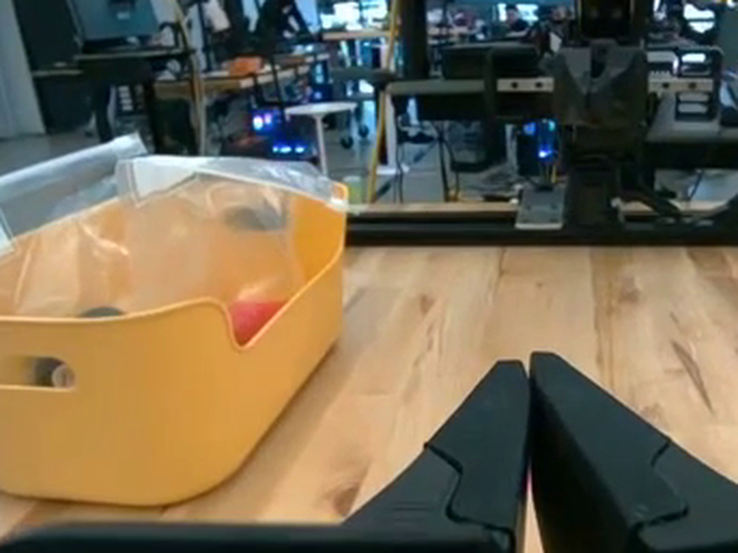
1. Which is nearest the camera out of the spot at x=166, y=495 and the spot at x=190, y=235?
spot at x=166, y=495
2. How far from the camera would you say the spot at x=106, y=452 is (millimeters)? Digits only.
384
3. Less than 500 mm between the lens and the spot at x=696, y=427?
Yes
